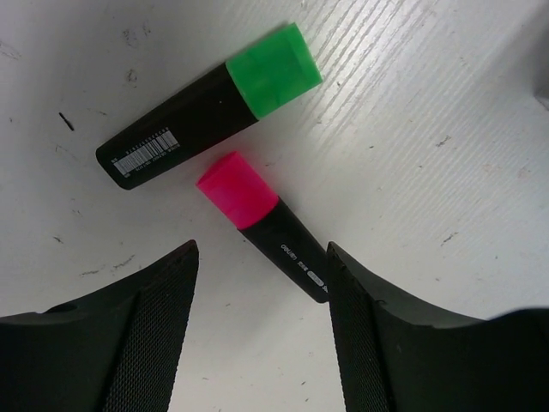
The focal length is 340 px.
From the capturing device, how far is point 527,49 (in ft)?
0.488

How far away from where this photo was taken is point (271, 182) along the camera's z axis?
0.569ft

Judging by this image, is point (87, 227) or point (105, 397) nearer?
point (105, 397)

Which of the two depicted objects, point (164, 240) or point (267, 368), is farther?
point (267, 368)

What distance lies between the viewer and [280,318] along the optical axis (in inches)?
8.68

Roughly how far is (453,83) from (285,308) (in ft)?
0.514

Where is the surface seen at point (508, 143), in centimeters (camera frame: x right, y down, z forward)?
(12.0, -3.4, 17.0)

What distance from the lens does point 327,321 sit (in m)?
0.225

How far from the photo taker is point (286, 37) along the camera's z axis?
13.0cm

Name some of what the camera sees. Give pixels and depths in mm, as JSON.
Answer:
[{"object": "pink-capped highlighter", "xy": [262, 221], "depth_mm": 165}, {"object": "green-capped highlighter", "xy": [206, 107], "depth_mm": 140}]

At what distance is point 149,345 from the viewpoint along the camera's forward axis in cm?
9.3

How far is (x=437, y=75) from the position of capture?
0.152 m

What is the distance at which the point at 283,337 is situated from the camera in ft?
0.753

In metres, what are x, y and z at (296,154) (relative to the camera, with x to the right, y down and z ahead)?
(0.011, -0.028, 0.167)

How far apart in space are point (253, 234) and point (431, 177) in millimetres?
98

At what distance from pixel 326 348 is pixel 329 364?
19 mm

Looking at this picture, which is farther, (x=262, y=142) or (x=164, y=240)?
(x=164, y=240)

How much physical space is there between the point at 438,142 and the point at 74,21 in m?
0.172
